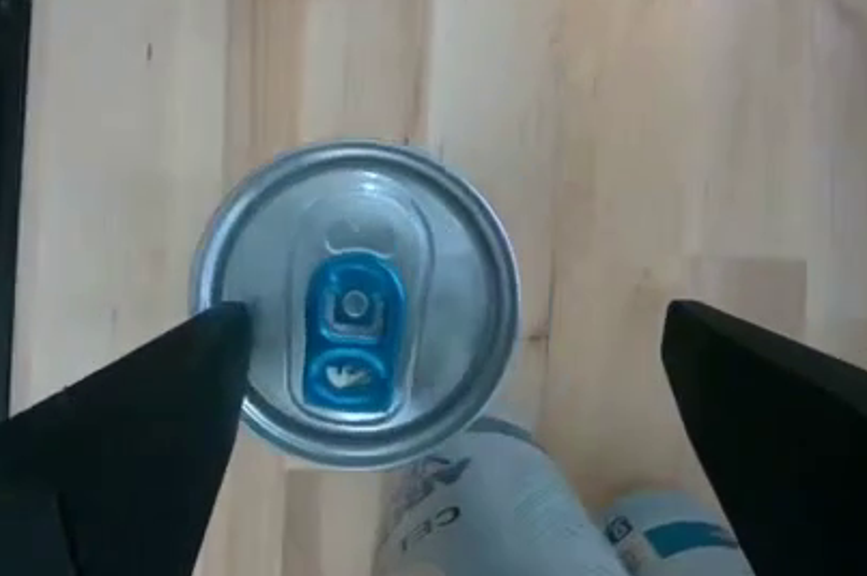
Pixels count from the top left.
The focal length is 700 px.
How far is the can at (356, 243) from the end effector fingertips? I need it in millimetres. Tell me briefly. Something like 24 mm.
